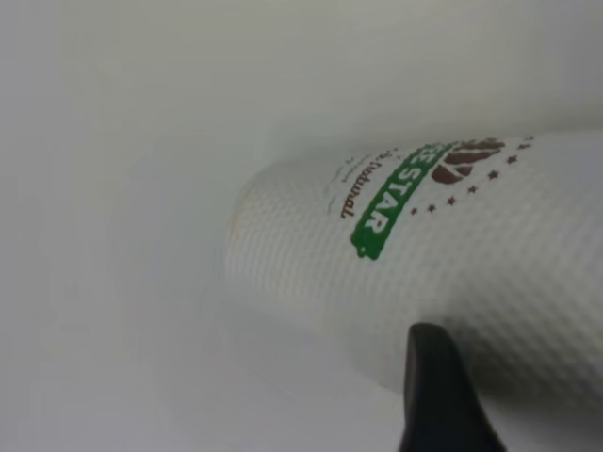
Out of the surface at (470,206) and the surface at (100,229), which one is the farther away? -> The surface at (100,229)
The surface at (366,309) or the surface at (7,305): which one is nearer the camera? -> The surface at (366,309)
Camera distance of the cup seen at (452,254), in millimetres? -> Roughly 134 millimeters
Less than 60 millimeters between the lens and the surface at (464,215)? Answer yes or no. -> No
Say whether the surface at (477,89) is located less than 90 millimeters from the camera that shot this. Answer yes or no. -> No
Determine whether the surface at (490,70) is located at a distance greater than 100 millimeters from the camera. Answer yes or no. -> Yes
